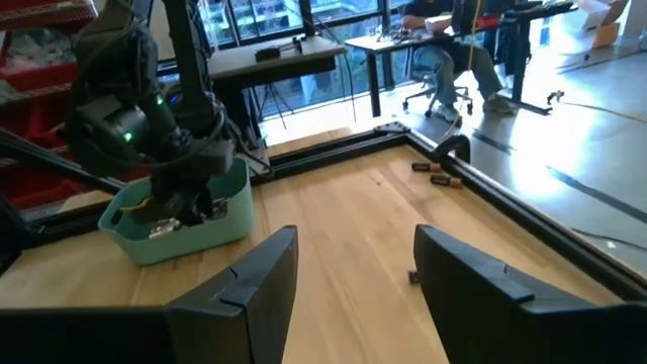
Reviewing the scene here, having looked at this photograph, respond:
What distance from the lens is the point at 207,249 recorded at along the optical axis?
18.73 inches

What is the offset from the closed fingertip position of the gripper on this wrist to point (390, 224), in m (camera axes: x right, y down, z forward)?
(0.074, 0.042, 0.347)

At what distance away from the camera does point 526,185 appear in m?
1.950

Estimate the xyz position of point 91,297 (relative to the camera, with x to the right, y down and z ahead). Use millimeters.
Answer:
(-313, 153, 426)

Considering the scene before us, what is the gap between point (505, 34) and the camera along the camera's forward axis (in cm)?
311.3

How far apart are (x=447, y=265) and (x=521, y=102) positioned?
3445 mm

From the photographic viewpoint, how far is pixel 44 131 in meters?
1.857

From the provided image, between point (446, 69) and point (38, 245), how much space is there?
2.848 m

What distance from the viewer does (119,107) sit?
351 mm

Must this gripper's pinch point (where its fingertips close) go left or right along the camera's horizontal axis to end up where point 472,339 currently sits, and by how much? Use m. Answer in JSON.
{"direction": "right", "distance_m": 0.021}

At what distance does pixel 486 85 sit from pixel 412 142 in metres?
2.640

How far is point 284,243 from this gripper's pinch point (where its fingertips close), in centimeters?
3.1

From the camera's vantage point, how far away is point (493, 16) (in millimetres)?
2399

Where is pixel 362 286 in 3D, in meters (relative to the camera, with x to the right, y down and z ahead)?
(0.037, 0.119, 0.372)

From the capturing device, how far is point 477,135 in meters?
2.633

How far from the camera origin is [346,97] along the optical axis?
3.556 meters

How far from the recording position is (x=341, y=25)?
3285mm

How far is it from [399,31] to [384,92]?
1.185m

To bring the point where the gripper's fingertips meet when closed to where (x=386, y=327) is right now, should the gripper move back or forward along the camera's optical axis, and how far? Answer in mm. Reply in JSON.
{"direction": "forward", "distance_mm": 213}

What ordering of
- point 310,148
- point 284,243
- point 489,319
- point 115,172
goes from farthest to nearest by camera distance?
point 310,148, point 115,172, point 284,243, point 489,319

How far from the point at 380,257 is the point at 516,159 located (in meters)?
2.205

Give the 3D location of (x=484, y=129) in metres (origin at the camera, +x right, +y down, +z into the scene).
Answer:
(1.282, -0.429, 2.704)

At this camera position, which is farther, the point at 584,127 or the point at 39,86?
the point at 584,127

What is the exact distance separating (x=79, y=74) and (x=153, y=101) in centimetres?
7.4

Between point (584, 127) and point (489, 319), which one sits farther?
point (584, 127)

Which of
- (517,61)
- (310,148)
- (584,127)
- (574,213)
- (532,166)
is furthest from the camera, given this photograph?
(517,61)

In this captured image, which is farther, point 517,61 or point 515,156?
point 517,61
